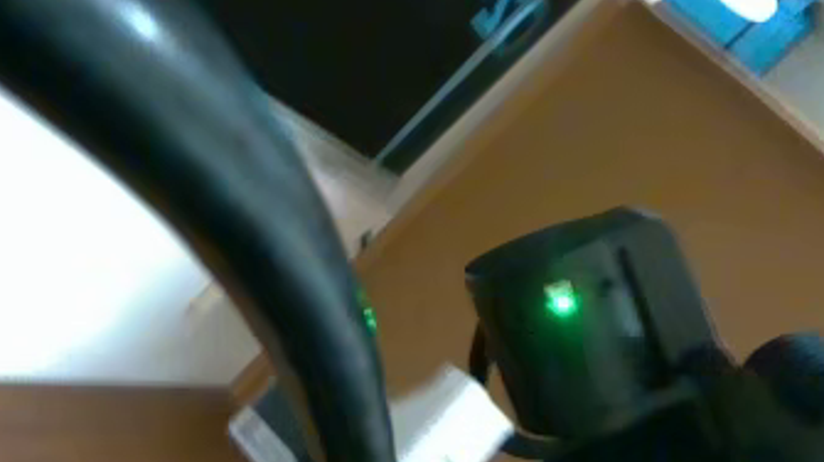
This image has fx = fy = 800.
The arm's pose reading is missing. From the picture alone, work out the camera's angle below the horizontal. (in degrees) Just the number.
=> 9
